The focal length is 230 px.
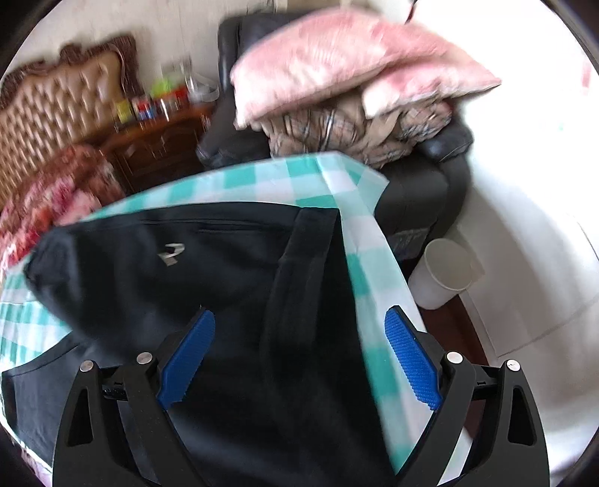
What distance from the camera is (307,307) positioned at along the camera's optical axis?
0.713 feet

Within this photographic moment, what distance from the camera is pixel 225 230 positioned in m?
0.285

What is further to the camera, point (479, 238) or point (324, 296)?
point (479, 238)

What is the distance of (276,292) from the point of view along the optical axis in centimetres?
22.8

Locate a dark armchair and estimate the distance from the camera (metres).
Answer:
(419, 180), 0.614 metres

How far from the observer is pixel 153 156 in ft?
2.645

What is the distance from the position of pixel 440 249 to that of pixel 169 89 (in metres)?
1.478

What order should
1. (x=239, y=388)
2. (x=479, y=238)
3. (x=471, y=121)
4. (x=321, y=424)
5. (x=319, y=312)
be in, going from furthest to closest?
(x=479, y=238) → (x=471, y=121) → (x=319, y=312) → (x=239, y=388) → (x=321, y=424)

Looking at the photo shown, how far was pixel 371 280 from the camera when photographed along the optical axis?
0.252 m

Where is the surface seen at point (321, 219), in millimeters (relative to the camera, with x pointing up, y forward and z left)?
(36, 285, -25)

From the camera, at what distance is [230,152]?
505 millimetres

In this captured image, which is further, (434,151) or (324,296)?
(434,151)

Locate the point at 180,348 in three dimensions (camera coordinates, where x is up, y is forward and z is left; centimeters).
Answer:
(-3.9, 7.5, 4.7)

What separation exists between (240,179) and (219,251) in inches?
6.67

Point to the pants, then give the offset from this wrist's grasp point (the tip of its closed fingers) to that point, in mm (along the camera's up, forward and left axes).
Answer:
[225,285], offset (-3, 108, 83)

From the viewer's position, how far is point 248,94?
0.450m

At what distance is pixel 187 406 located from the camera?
0.155 meters

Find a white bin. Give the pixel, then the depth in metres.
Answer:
(446,274), 0.788 metres

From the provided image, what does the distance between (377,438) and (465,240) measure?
2.941 ft

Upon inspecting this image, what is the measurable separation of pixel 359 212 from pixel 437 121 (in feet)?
1.651
